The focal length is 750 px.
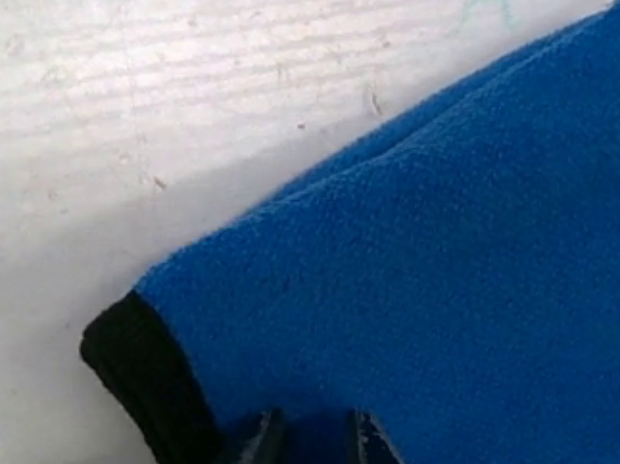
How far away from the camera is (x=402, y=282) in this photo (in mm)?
153

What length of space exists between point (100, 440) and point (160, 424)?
0.067ft

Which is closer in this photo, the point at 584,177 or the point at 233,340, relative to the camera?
the point at 233,340

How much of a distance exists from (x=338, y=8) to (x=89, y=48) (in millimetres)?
52

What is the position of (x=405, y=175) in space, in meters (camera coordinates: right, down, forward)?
(0.019, -0.011, 0.151)

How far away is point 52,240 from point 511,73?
101 millimetres

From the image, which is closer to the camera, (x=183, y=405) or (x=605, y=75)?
(x=183, y=405)

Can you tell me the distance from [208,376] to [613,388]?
0.098 m

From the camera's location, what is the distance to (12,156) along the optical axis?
0.145 m

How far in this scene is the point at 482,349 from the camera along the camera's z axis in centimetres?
16.1

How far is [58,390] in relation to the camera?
0.148 metres

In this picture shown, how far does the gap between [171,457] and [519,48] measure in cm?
12.0

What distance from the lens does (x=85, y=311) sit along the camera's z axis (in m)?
0.150

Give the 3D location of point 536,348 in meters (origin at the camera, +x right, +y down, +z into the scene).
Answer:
(0.052, 0.026, 0.166)

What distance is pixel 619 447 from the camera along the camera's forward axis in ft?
0.574

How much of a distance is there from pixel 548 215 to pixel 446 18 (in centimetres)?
5.0

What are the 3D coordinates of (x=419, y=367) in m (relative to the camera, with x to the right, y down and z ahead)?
(0.023, 0.029, 0.156)

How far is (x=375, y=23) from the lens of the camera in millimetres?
167

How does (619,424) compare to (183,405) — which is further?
(619,424)

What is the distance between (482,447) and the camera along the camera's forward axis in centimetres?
16.3

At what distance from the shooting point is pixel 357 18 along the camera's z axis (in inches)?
6.51
